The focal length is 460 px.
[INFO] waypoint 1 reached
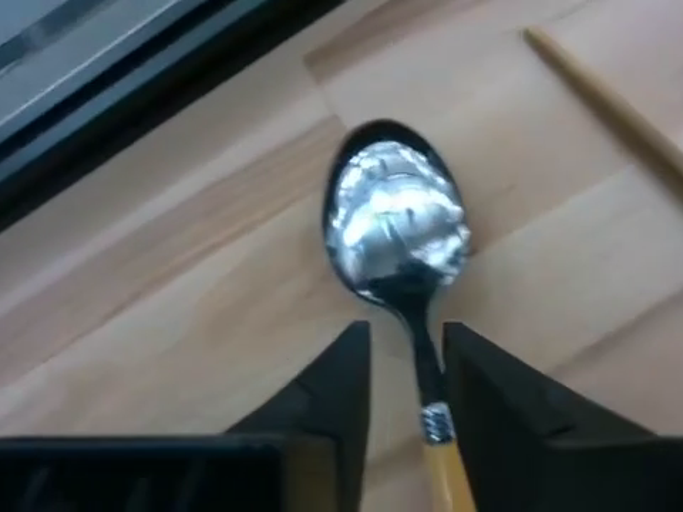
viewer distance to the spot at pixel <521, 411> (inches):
2.5
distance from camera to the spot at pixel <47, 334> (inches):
6.5
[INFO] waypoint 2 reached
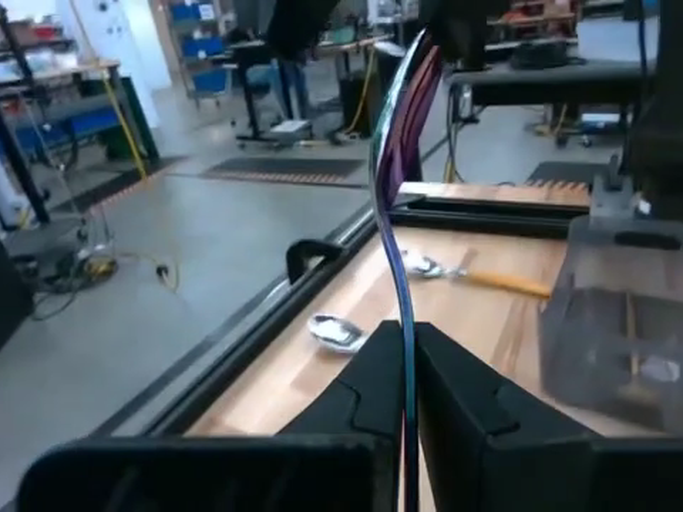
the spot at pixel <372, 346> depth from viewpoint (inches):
3.5
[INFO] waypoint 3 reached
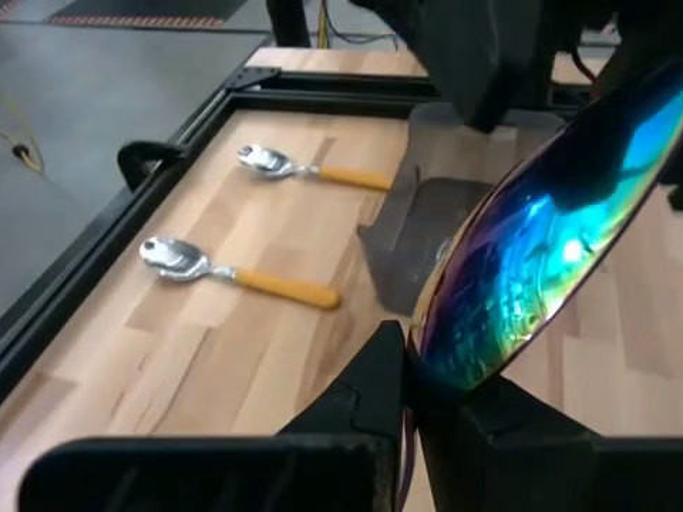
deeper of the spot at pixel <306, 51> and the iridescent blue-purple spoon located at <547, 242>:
spot at pixel <306, 51>
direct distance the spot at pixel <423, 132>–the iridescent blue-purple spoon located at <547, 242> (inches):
15.9
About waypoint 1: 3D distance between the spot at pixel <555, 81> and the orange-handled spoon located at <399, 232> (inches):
2.8
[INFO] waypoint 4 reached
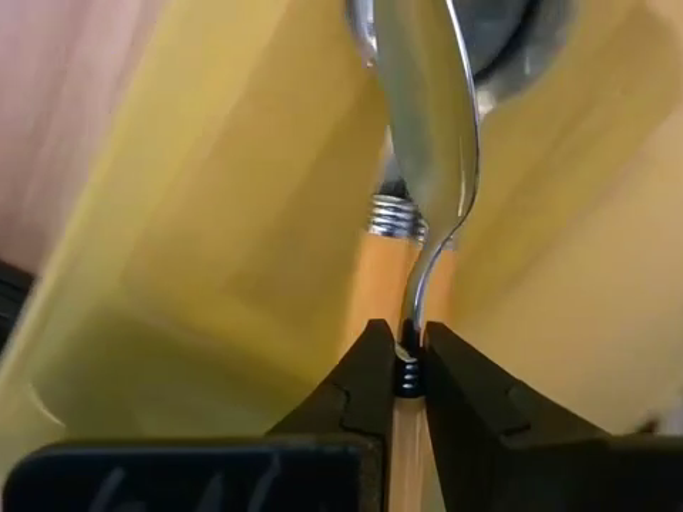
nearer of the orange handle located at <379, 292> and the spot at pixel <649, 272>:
orange handle located at <379, 292>
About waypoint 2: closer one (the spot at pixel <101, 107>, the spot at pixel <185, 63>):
spot at pixel <101, 107>
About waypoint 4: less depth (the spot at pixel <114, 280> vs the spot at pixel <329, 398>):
spot at pixel <329, 398>
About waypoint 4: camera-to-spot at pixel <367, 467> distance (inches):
1.4
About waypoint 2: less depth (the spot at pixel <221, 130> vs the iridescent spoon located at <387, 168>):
iridescent spoon located at <387, 168>
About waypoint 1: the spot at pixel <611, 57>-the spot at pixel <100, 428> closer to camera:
spot at pixel <611, 57>
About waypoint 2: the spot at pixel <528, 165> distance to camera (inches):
126.3
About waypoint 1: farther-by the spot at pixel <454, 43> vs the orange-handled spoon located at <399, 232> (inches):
1.2
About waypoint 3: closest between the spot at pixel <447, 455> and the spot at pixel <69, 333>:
spot at pixel <447, 455>
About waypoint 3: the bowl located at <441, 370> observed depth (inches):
2.9
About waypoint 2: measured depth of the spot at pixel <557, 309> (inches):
16.2
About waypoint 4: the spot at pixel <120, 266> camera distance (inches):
6.2
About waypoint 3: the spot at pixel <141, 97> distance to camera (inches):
100.4
